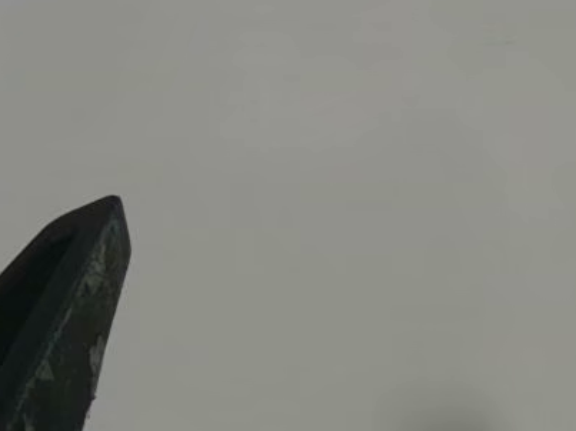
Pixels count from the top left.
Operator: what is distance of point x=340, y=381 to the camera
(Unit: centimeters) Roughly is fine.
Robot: Around 25 cm.
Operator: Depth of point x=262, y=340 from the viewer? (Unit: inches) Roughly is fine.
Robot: 10 in or so.
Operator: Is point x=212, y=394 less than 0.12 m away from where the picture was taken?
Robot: no
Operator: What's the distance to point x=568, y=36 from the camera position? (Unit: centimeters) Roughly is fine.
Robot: Roughly 35 cm.
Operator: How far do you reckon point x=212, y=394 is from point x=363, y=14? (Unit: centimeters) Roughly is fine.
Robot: They're about 19 cm apart.
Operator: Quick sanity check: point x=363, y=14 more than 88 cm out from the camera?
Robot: no
